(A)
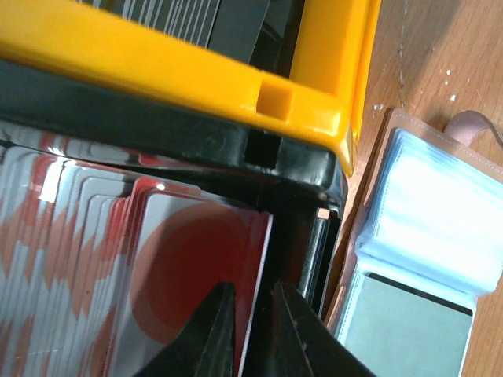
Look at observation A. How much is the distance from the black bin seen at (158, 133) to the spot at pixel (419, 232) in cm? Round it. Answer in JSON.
{"answer_cm": 16}
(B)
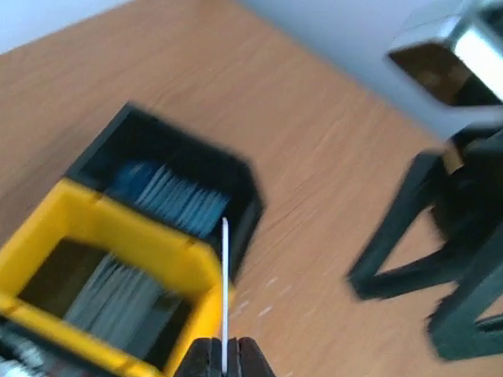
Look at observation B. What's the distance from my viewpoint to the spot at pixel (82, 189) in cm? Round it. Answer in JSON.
{"answer_cm": 37}
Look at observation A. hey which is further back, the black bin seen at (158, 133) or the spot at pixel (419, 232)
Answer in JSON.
{"answer": "spot at pixel (419, 232)"}
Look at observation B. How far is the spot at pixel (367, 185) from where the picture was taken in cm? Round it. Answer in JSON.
{"answer_cm": 63}
